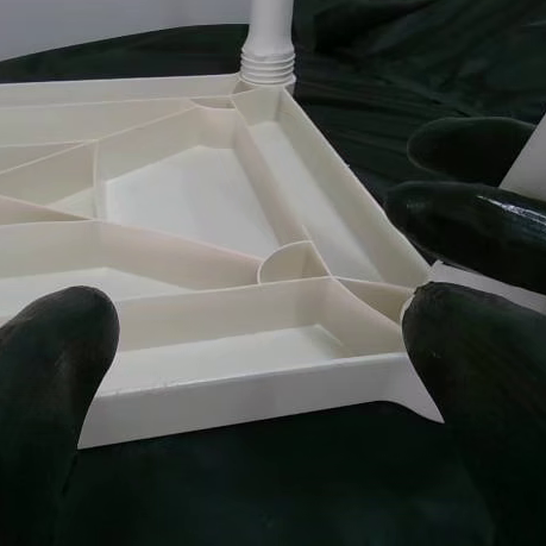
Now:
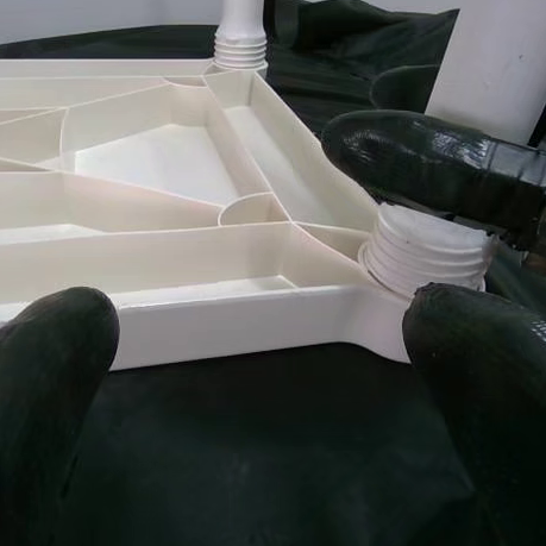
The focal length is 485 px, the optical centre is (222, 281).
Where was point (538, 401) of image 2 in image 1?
on the gripper
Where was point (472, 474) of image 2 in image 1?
on the gripper
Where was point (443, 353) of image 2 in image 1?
on the gripper
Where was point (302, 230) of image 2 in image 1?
moved
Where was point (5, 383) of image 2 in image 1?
on the gripper
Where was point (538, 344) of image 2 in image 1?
on the gripper
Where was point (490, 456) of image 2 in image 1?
on the gripper
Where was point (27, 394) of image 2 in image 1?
on the gripper
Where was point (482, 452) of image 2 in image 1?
on the gripper
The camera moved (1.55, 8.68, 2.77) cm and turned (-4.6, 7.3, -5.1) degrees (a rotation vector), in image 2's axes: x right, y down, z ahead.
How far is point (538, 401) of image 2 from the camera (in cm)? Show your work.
Match in image 1: it moves with the camera, so can't triangulate
Depth: about 6.4 cm
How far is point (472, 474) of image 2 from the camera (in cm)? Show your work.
Match in image 1: it moves with the camera, so can't triangulate
Depth: about 7.8 cm
